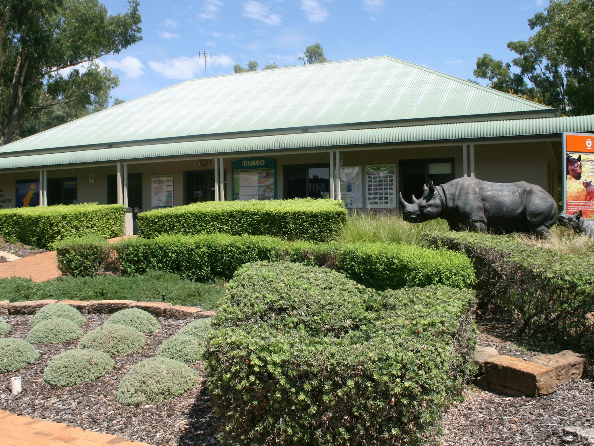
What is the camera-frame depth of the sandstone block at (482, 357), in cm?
459.4
